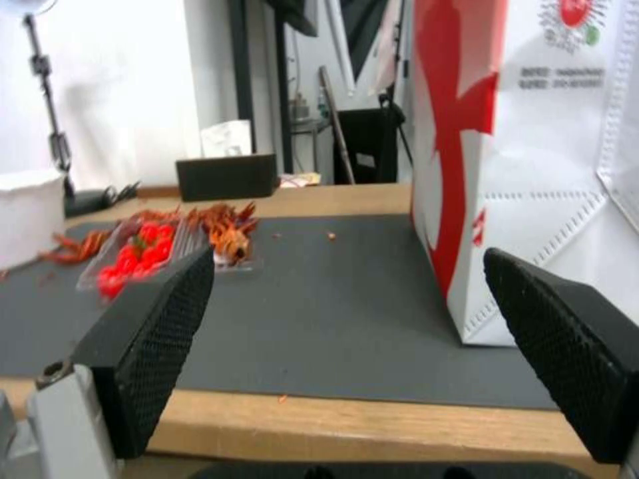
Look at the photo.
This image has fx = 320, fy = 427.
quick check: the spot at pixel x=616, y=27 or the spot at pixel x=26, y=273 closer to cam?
the spot at pixel x=616, y=27
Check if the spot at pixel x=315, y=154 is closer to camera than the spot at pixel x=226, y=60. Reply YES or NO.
NO
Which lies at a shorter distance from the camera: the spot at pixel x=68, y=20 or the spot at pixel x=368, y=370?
the spot at pixel x=368, y=370
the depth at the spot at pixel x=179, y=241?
about 479 mm
